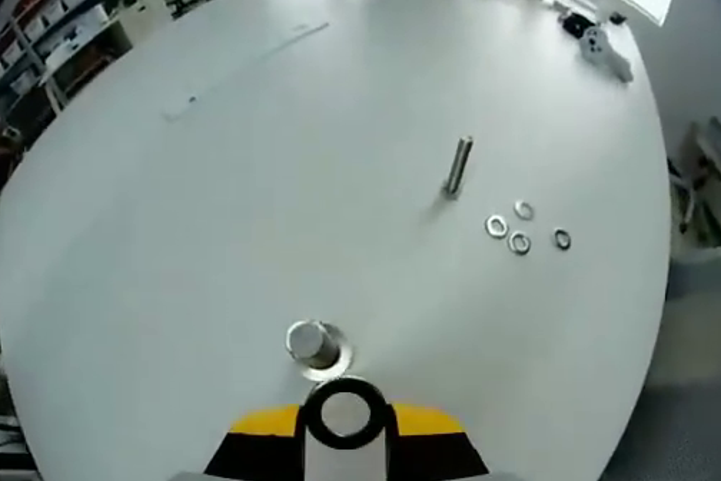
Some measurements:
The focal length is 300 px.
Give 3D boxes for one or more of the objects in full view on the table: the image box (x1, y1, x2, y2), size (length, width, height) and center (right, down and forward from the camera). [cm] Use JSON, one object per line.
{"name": "metal bolt", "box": [442, 136, 474, 199], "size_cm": [1.0, 0.7, 6.0], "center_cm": [7.1, -5.1, 21.3]}

